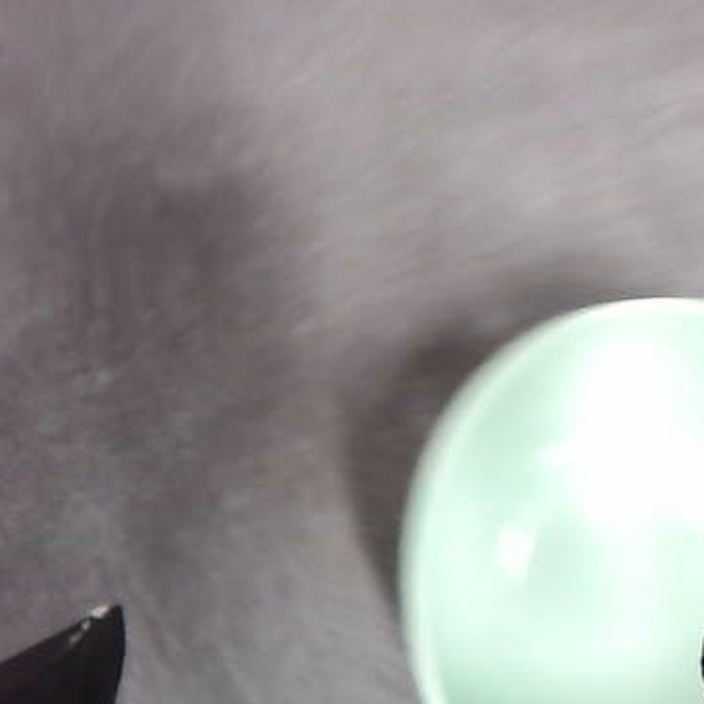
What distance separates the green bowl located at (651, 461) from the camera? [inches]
9.7
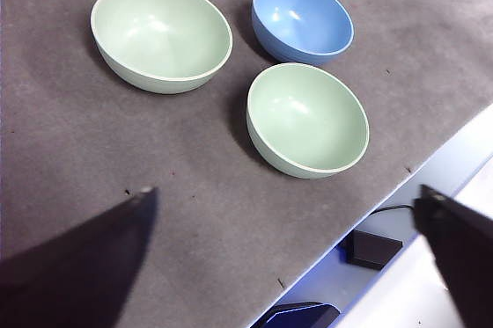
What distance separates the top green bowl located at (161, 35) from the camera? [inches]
17.8
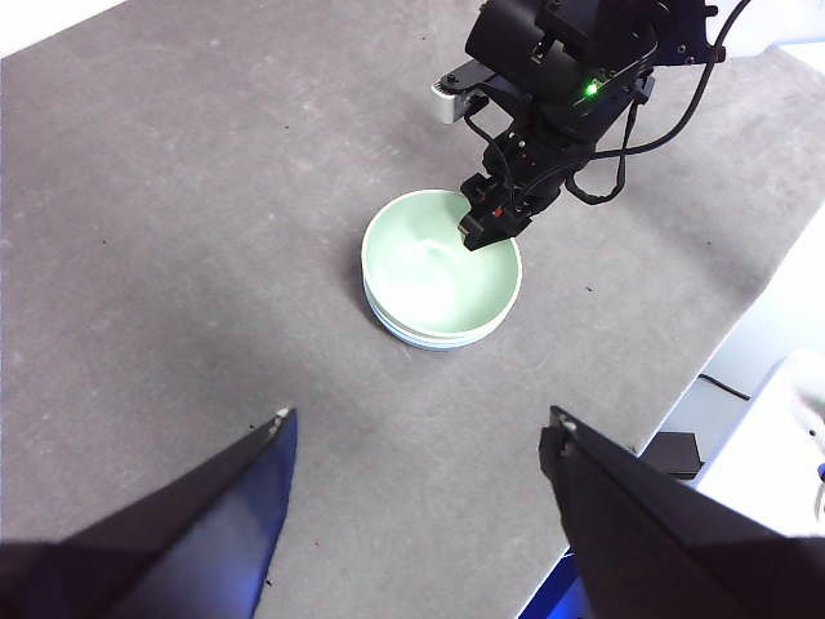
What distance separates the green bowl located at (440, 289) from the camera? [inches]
22.0
